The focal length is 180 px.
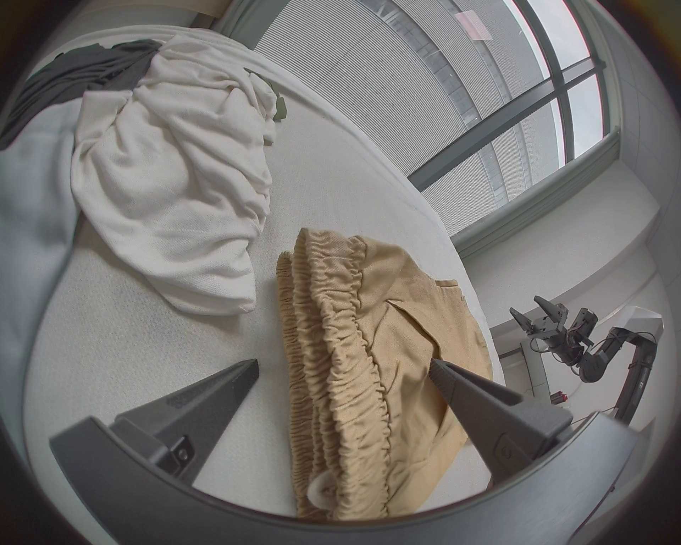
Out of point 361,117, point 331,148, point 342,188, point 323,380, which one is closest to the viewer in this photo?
point 323,380

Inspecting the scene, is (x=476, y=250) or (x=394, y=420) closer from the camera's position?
(x=394, y=420)

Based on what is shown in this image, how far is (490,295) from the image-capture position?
4.994 ft

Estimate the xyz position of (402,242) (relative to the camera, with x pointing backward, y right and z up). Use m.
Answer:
(-0.297, 0.104, 0.050)

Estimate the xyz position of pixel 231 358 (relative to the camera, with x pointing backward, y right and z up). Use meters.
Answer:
(-0.072, -0.050, -0.040)

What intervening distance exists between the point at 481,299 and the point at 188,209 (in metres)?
2.155

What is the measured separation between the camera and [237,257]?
0.086 metres

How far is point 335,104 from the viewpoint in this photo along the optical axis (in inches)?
32.27

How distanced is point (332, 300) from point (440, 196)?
1577 millimetres

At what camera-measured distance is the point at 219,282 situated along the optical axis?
0.074 metres

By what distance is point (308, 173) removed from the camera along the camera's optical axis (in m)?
0.193

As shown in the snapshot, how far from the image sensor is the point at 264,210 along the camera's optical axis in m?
0.105

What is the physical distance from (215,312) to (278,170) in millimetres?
145

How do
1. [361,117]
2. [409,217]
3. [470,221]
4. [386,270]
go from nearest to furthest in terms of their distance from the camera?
[386,270]
[409,217]
[361,117]
[470,221]

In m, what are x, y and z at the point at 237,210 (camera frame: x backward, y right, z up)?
(-0.090, -0.057, 0.035)

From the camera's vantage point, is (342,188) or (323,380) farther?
(342,188)

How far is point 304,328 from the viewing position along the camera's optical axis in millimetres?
71

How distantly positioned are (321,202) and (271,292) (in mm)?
120

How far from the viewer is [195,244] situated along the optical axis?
0.242 feet

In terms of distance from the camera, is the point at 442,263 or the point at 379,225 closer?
the point at 379,225

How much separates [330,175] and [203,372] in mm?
245

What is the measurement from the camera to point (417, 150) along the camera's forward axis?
1087 millimetres

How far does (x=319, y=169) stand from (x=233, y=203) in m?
0.160
